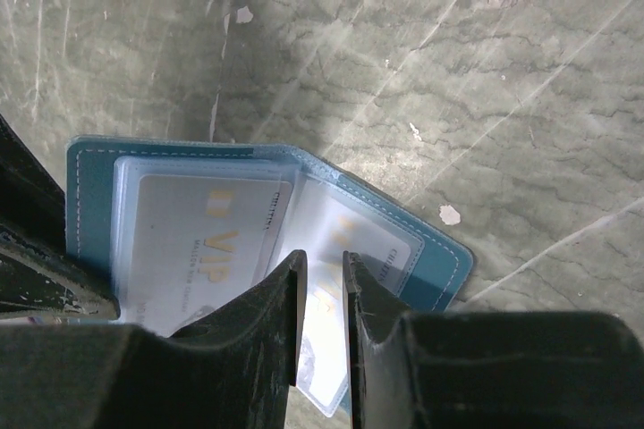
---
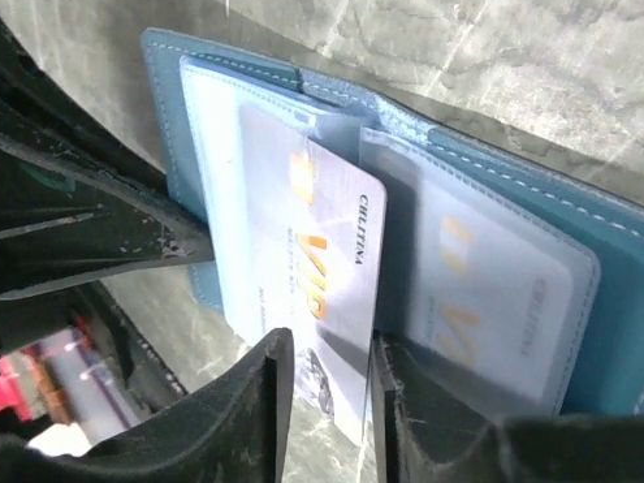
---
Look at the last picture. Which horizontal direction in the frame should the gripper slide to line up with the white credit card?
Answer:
right
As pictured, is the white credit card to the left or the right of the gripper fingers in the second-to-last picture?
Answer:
left
